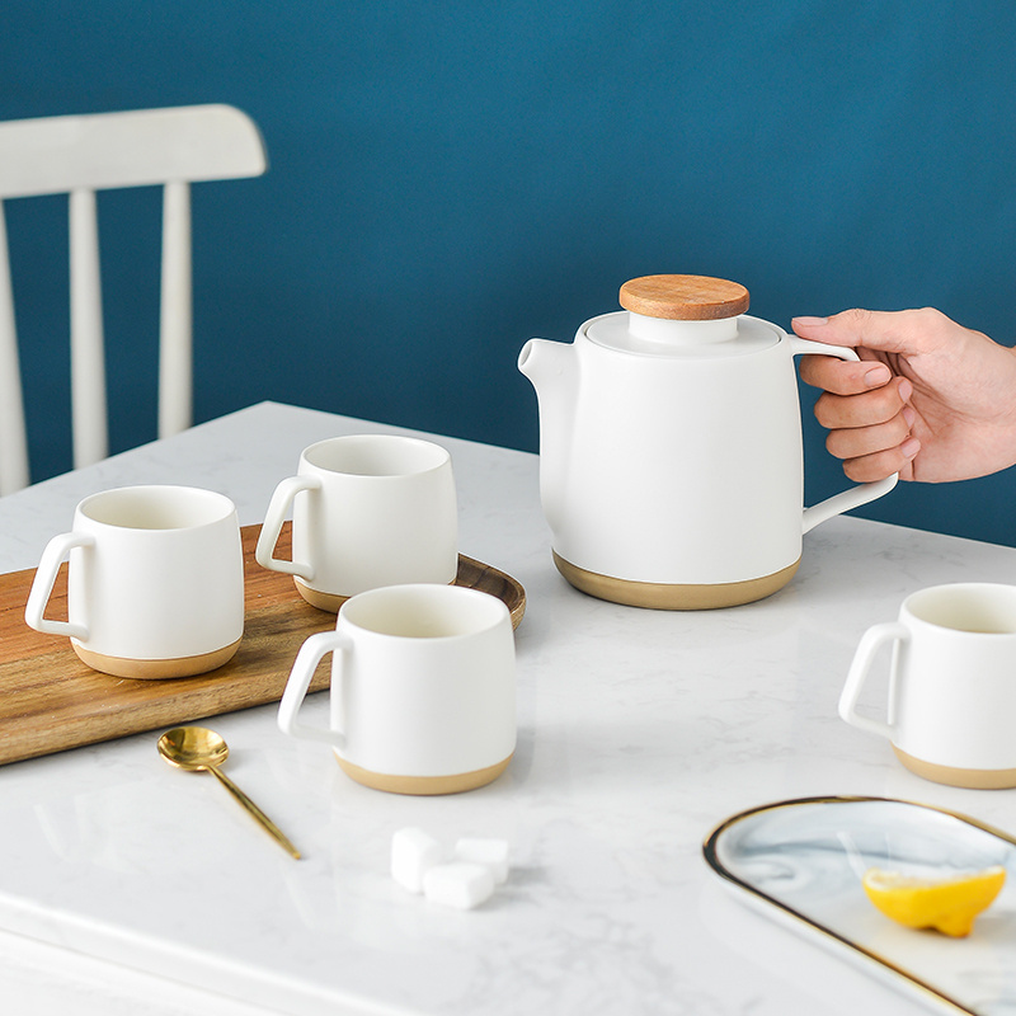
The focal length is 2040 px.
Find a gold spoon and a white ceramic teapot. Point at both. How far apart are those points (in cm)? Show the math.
Gold spoon: pixel (208, 761), depth ≈ 97.6 cm
White ceramic teapot: pixel (676, 448), depth ≈ 112.5 cm
Gap in the image plane ≈ 28.1 cm
Depth gap = 112.5 - 97.6 = 14.9 cm
Distance = sqrt(gap in the image plane^2 + depth gap^2) = sqrt(28.1^2 + 14.9^2) = 31.8 cm
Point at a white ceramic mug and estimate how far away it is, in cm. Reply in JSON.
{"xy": [413, 688], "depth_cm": 90.5}
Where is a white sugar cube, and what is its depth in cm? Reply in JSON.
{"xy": [459, 884], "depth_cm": 85.7}
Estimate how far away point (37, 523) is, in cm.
130.0
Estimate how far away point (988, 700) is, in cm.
92.9
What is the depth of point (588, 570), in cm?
117.8
